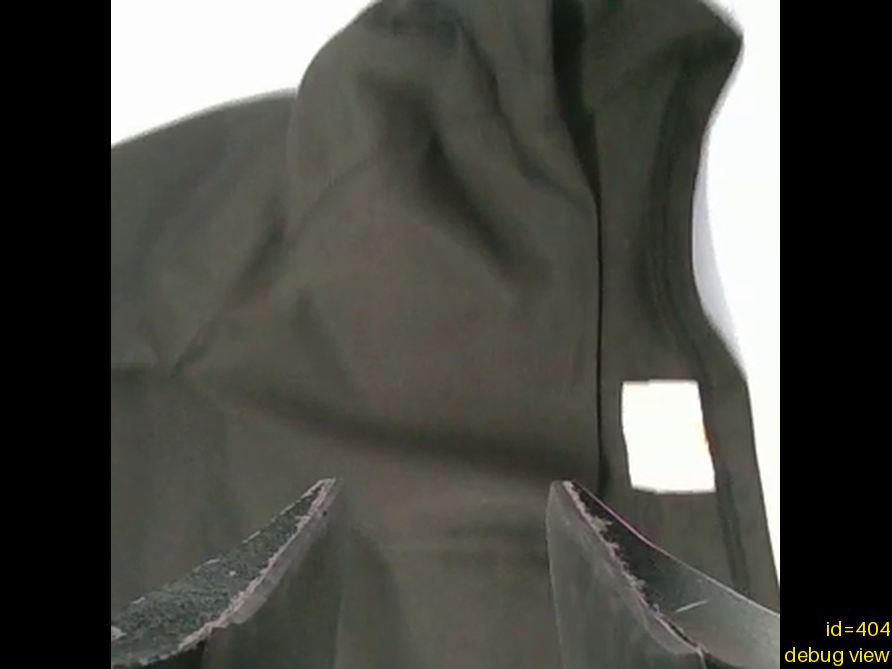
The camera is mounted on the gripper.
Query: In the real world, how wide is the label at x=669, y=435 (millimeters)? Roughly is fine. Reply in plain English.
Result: The width across the label at x=669, y=435 works out to 24 millimeters.
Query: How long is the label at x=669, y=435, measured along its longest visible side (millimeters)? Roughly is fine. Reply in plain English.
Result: Tip to tip, the label at x=669, y=435 measures about 36 millimeters.
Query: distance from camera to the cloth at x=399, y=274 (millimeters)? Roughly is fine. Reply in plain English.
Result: The cloth at x=399, y=274 lies at roughly 252 millimeters from the camera.
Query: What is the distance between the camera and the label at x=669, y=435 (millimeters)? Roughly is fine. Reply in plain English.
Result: The distance from the camera to the label at x=669, y=435 is 242 millimeters.
